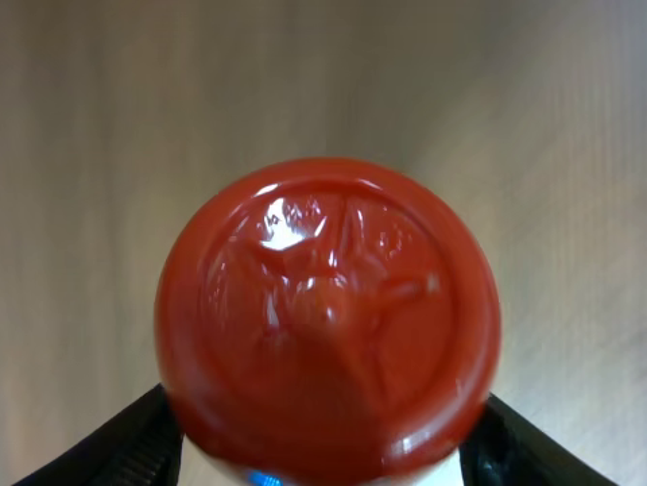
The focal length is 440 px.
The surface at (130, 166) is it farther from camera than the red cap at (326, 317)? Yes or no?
Yes.
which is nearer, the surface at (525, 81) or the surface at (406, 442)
The surface at (406, 442) is closer.
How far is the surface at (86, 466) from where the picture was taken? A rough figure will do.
Maybe 6 cm.
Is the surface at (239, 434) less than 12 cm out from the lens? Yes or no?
Yes.
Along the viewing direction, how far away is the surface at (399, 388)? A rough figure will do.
The surface at (399, 388) sits about 7 cm away.
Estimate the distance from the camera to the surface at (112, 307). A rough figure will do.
Roughly 26 cm from the viewpoint.
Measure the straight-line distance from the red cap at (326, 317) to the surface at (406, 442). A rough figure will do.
approx 2 cm
